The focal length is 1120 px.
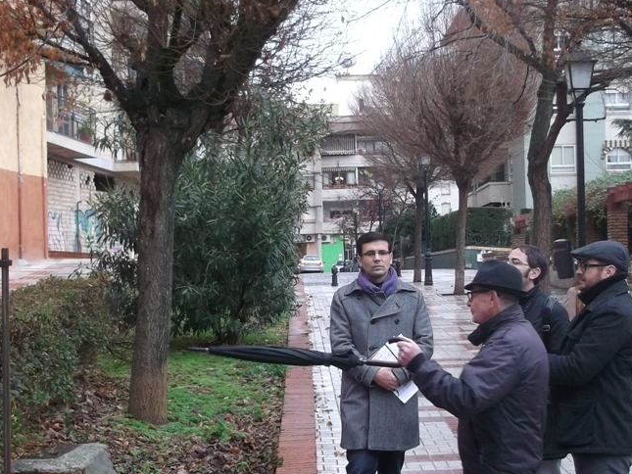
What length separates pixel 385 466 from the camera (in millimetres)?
6122

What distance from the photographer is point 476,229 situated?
5481cm

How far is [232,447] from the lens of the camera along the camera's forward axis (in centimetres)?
979

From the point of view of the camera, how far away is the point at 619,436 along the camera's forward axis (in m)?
5.02

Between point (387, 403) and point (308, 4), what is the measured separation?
18.1 ft

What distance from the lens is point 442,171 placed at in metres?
32.7

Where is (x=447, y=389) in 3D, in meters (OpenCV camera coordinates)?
(0.50, 0.59, 4.26)

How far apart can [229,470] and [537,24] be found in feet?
26.4

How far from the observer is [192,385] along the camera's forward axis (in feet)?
41.2

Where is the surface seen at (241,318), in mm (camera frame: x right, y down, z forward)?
(-992, 1102, 15115)

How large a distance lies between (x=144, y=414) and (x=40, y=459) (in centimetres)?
274

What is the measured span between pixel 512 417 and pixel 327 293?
26743 mm

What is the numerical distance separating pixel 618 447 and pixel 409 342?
131cm

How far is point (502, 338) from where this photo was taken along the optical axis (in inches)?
174

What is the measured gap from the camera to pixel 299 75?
1250cm

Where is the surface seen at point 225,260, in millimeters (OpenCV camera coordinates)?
(-1158, 302, 14624)

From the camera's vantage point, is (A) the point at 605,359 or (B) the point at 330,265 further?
(B) the point at 330,265

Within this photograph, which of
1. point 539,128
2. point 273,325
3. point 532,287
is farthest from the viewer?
point 539,128

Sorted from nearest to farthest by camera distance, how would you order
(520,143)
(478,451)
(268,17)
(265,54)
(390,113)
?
(478,451) < (268,17) < (265,54) < (390,113) < (520,143)

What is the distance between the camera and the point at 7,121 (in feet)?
69.4

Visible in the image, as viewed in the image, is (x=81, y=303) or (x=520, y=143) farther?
(x=520, y=143)

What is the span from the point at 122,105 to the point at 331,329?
173 inches

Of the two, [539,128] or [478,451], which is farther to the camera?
[539,128]
